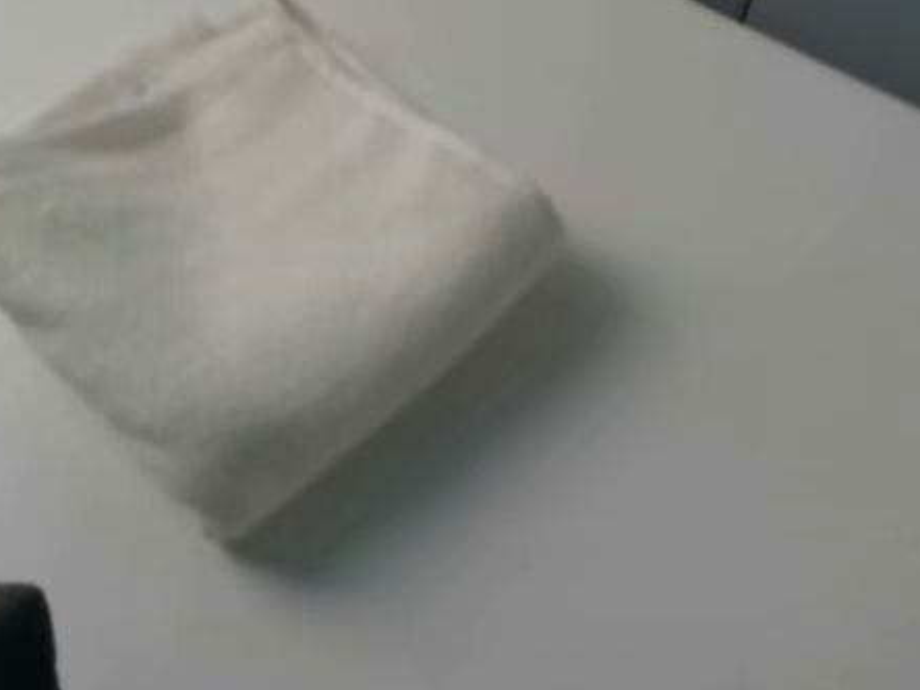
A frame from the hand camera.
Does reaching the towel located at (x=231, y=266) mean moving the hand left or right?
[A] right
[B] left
[B] left
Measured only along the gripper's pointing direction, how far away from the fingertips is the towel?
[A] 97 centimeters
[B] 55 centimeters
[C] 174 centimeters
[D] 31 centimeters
[D] 31 centimeters
